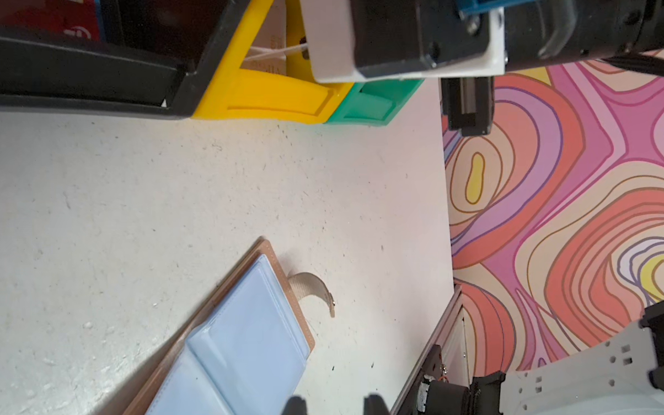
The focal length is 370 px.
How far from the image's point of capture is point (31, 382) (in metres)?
0.146

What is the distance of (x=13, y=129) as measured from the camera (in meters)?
0.143

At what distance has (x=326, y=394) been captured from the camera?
0.327 metres

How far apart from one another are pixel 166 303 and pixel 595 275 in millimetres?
718

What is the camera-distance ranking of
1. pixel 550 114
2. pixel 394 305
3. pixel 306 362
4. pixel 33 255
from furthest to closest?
pixel 550 114 → pixel 394 305 → pixel 306 362 → pixel 33 255

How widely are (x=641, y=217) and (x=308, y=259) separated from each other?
60.3 centimetres

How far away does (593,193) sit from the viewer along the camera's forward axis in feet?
2.068

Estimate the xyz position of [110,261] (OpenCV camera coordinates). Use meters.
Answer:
(-0.103, 0.023, 0.172)

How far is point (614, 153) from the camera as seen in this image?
0.606m

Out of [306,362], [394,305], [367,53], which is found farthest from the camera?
[394,305]

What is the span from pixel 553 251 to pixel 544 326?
0.141 meters

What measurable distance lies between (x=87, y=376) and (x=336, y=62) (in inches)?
6.41

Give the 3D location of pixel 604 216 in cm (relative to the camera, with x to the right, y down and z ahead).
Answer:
(46.4, 1.5, 62.8)

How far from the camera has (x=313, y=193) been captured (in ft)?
1.043

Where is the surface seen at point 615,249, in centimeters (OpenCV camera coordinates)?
(48.3, 6.7, 62.7)

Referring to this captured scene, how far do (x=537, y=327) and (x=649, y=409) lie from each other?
1.434ft

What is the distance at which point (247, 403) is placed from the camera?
0.763 ft

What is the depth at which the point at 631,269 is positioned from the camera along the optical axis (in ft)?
2.035

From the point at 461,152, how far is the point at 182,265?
64.0 cm

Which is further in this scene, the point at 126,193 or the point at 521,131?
the point at 521,131

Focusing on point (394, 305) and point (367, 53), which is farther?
point (394, 305)

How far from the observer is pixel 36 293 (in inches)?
5.82

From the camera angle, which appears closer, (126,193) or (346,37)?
(346,37)
